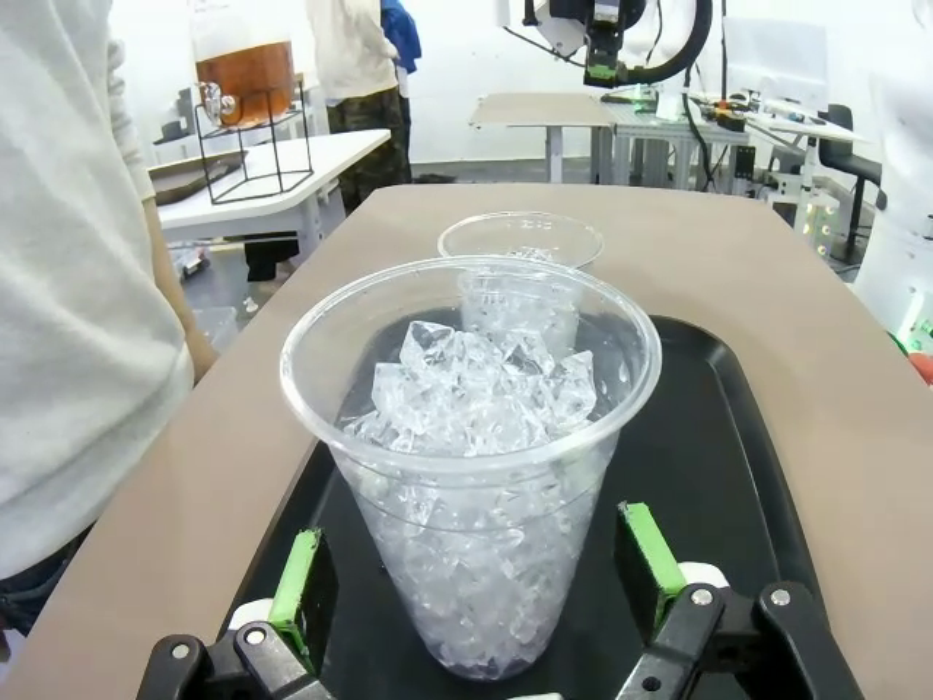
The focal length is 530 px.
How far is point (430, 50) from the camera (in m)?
3.51
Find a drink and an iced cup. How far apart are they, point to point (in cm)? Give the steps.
Drink: at (254, 76), depth: about 63.6 cm
Iced cup: at (477, 535), depth: about 11.6 cm
Difference in the image plane: about 57.8 cm
Depth difference = 63.6 - 11.6 = 52.0 cm
Total distance = sqrt(difference in the image plane^2 + depth difference^2) = sqrt(57.8^2 + 52.0^2) = 77.7 cm
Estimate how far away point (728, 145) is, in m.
1.91
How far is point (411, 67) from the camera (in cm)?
234.6
